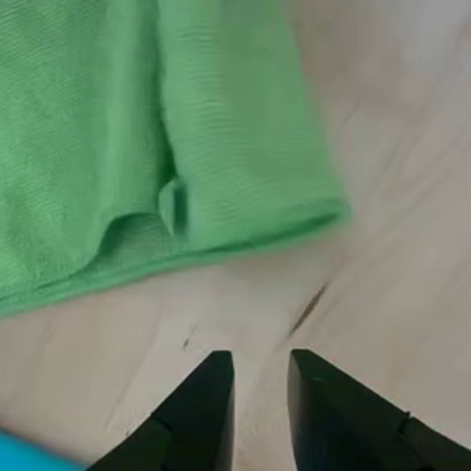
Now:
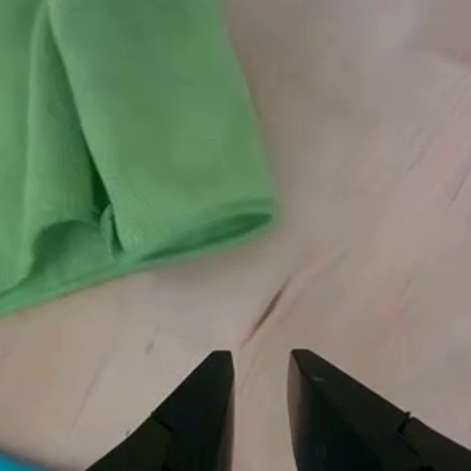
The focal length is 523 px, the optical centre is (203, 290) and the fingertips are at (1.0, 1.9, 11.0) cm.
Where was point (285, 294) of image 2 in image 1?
[328, 291]
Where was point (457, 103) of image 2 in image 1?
out of view
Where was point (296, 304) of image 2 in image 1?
[339, 301]
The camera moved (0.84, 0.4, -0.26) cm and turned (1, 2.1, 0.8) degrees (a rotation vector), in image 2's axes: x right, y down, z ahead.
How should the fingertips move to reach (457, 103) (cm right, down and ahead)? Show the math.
In image 1: out of view, so can't triangulate
Estimated depth ≈ 21.3 cm
Right of the camera = (x − centre x) × depth / focal length = (457 − 203) × 21.3 / 523 = 10.3 cm
Down from the camera = (y − centre y) × depth / focal length = (103 − 290) × 21.3 / 523 = -7.6 cm
From the fingertips = (right, down, depth) − fingertips = (10.3, -7.6, 21.3) − (1.0, 1.9, 11.0) = (9.3, -9.5, 10.3) cm
Between the fingers? no
